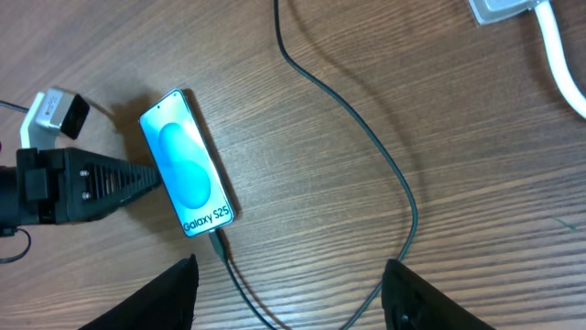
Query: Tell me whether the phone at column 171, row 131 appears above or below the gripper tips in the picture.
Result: above
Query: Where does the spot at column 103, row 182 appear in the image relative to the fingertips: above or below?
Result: above
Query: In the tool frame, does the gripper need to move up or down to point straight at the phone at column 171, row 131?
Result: down
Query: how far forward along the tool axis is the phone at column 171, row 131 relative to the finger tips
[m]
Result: 0.221 m
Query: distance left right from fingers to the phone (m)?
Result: 0.124 m left
